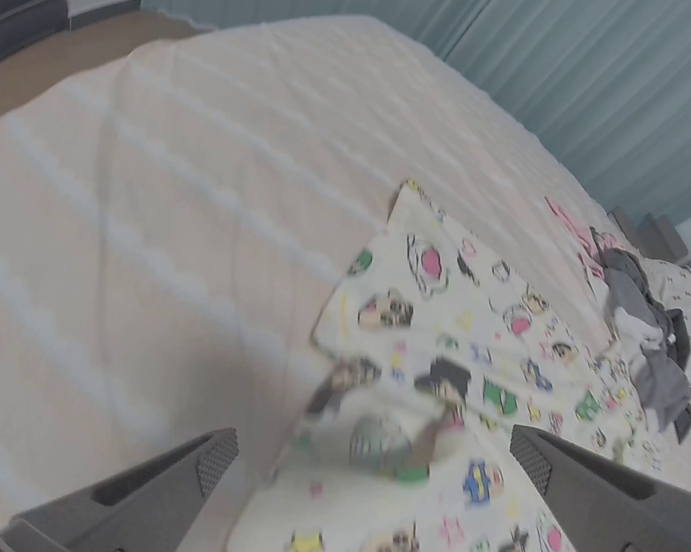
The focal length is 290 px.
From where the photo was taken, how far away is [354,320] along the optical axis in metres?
0.203

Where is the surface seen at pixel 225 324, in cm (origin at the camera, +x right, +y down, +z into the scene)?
(-7.3, 2.9, 16.9)

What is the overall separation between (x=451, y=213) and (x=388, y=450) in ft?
0.917

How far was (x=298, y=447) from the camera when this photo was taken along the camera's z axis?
0.148 m

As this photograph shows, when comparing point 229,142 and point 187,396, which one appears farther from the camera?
point 229,142

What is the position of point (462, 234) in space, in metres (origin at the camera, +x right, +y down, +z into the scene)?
(0.132, -0.049, 0.314)

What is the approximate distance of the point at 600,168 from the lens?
1119mm

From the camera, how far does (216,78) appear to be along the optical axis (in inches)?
11.61

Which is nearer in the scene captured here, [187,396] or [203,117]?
[187,396]

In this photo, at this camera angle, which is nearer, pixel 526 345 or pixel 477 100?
pixel 526 345

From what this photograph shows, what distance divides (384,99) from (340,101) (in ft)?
0.365

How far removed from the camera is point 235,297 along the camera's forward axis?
0.594 feet

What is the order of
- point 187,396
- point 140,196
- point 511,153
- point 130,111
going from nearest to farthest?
point 187,396, point 140,196, point 130,111, point 511,153

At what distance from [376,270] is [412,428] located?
123 millimetres

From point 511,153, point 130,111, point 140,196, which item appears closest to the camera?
point 140,196

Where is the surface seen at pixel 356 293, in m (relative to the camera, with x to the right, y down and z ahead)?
(0.008, 0.013, 0.216)

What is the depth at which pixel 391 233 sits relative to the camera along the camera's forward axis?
26.7cm

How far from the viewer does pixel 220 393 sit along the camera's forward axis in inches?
5.84

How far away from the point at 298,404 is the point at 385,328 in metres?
0.084

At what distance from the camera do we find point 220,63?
1.036 feet

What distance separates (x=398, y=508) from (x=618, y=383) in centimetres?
42.0

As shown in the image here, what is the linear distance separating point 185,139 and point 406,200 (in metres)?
0.211

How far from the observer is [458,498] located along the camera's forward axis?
158mm
